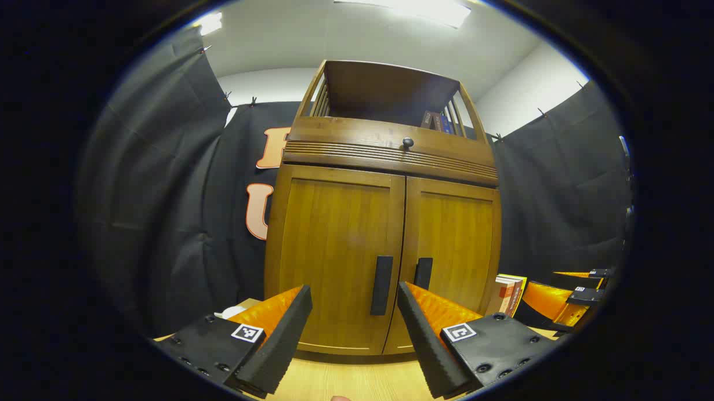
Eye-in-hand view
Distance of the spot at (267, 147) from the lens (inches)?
Depth: 36.4 inches.
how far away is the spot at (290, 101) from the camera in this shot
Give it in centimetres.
Maybe 104.9 centimetres.
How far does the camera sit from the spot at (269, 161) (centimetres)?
90.2 centimetres.
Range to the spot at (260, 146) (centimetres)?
Roughly 93.3 centimetres.
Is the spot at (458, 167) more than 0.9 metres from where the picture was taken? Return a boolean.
false
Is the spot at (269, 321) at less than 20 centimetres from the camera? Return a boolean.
true
